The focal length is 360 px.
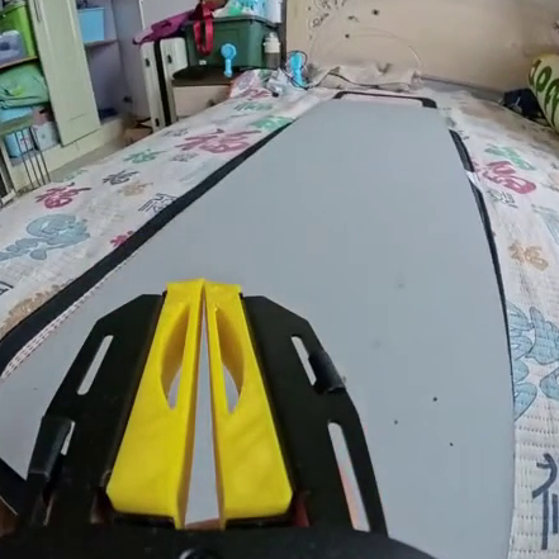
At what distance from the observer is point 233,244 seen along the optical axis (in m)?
0.527

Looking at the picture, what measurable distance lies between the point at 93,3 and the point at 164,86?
141.2 cm

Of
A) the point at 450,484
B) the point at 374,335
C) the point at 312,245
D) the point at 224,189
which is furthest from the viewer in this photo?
the point at 224,189

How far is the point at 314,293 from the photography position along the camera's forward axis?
0.443 meters

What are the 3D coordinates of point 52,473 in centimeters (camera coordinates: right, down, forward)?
(-4.3, 3.9, 5.5)

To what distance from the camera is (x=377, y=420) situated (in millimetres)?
308

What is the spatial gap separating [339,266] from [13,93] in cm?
293.8

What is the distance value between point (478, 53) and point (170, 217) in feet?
8.241

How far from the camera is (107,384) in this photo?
0.074 meters

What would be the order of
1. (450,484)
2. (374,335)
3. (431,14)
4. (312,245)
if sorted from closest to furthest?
(450,484) → (374,335) → (312,245) → (431,14)

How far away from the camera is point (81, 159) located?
2689 millimetres

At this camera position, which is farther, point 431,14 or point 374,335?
point 431,14

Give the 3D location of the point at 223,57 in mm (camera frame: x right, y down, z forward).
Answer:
(-328, -1567, 2252)

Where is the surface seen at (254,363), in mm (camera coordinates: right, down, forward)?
(-6, 21, 88)

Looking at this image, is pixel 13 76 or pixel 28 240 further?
pixel 13 76

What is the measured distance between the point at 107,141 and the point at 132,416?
140.93 inches

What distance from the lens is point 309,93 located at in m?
1.754

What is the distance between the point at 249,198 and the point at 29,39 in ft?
9.241

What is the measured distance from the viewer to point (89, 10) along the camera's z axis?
2.409 m

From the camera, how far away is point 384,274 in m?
0.475

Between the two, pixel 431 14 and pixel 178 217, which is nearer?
pixel 178 217

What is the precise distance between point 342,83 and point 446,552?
221.6 cm

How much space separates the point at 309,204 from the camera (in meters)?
0.632
